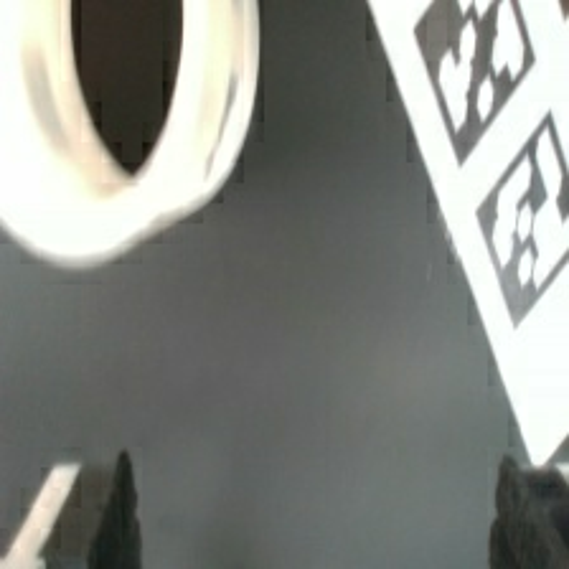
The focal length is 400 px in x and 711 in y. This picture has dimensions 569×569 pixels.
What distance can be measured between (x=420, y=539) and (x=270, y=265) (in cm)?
13.1

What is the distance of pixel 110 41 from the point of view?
0.183m

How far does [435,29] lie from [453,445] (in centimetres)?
12.9

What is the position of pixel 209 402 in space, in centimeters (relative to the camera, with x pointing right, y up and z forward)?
(-4.2, -3.7, 21.4)

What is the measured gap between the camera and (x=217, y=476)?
22.1 cm

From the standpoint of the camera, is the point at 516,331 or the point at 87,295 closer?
the point at 87,295

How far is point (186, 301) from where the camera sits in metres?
0.205

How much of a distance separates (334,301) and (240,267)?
0.050 metres

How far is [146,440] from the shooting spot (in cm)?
21.4

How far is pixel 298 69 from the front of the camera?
0.632 feet

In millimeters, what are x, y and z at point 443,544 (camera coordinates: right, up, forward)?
(92, -89, 241)

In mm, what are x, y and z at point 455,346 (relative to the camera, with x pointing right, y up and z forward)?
(92, -21, 222)

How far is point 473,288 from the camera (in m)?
0.217

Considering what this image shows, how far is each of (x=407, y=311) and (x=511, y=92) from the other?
0.080 m

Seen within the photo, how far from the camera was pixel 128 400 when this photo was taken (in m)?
0.210

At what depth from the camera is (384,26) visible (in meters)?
0.193

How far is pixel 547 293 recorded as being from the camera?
22.1 cm

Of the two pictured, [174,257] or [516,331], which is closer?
[174,257]

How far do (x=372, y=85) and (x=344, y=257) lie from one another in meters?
0.050

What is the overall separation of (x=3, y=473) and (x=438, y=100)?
248 mm
